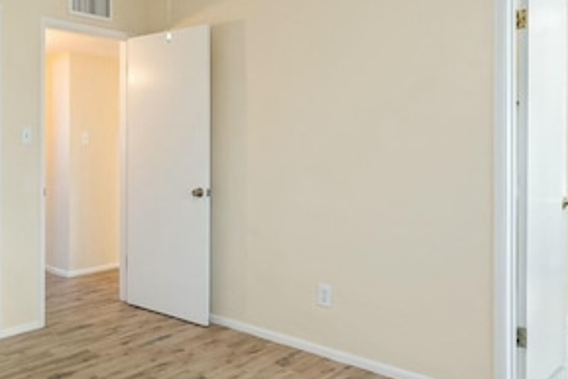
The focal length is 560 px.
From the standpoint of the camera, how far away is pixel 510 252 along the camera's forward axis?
306cm

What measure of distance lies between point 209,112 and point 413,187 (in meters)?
1.47

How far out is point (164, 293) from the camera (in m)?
4.19

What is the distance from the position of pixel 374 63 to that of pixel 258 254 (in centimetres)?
144

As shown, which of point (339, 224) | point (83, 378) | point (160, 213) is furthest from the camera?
point (160, 213)

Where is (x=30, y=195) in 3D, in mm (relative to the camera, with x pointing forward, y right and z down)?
(3611, -1767, 47)

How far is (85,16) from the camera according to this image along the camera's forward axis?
389 cm

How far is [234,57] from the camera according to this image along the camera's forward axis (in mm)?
3891

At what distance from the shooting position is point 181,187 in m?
4.03

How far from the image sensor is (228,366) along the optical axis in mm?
3327

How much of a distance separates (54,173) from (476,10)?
14.0ft

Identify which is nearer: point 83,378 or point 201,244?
point 83,378

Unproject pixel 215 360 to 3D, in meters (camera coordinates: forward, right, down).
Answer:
(3.40, -0.44, 1.03)

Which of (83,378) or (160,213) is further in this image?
(160,213)

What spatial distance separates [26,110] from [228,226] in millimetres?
1641

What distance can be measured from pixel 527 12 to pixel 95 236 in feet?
14.0

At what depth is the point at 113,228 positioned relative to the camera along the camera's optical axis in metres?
5.78

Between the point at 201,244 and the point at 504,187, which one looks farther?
the point at 201,244

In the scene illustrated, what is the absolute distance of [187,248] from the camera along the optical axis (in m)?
4.03

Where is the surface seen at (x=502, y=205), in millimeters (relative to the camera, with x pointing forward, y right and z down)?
(3026, 1004, 67)

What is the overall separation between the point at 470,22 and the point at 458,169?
2.43 feet

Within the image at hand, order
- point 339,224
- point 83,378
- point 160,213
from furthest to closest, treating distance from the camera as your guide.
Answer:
1. point 160,213
2. point 339,224
3. point 83,378

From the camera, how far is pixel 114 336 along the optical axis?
3.66 m
